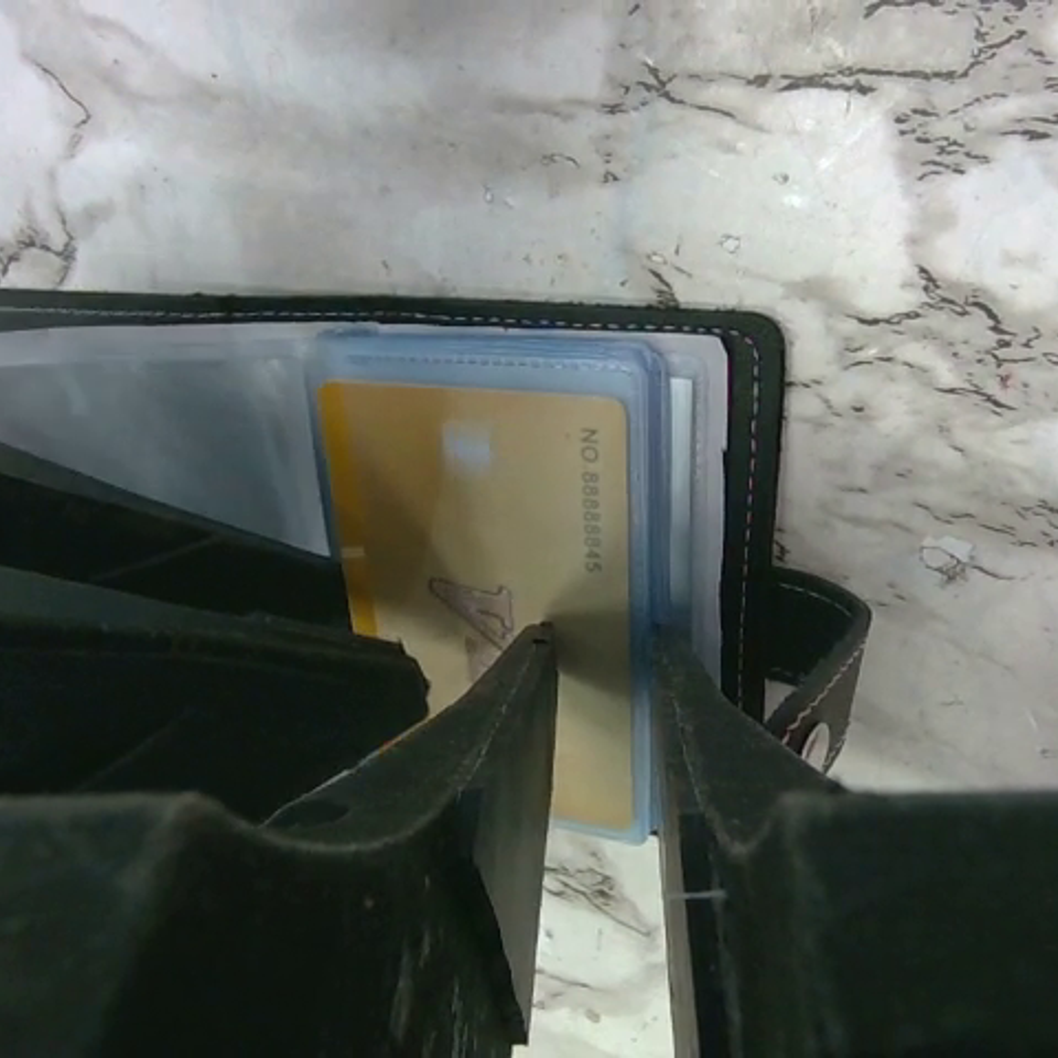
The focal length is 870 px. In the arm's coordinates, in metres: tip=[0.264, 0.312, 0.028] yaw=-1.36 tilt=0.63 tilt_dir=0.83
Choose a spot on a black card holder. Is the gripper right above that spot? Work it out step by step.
Black card holder: at (794, 627)
Where the gripper would land: (604, 647)
Error right in the image ≈ 0.031 m
Error up in the image ≈ 0.005 m
Image right, in the arm's axes = (cos(yaw), sin(yaw)) = (cos(-1.36), sin(-1.36)) = (0.209, -0.978)
Image up, in the arm's axes = (-sin(yaw), cos(yaw)) = (0.978, 0.209)
Move = error right * image right + error up * image up = 0.031 * (0.209, -0.978) + 0.005 * (0.978, 0.209) = (0.011, -0.029) m
Target = tip + move = (0.264, 0.312) + (0.011, -0.029) = (0.275, 0.283) m
Distance to move = sqrt(0.011^2 + (-0.029)^2) = 0.031 m
Lined up (within 0.02 m)? 0.031 >= 0.02, so no
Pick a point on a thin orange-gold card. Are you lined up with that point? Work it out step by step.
Thin orange-gold card: at (470, 538)
Where the gripper would land: (604, 647)
Error right in the image ≈ -0.024 m
Error up in the image ≈ 0.017 m
Image right, in the arm's axes = (cos(yaw), sin(yaw)) = (cos(-1.36), sin(-1.36)) = (0.209, -0.978)
Image up, in the arm's axes = (-sin(yaw), cos(yaw)) = (0.978, 0.209)
Move = error right * image right + error up * image up = -0.024 * (0.209, -0.978) + 0.017 * (0.978, 0.209) = (0.012, 0.027) m
Target = tip + move = (0.264, 0.312) + (0.012, 0.027) = (0.276, 0.339) m
Distance to move = sqrt(0.012^2 + 0.027^2) = 0.030 m
Lined up (within 0.02 m)? 0.030 >= 0.02, so no
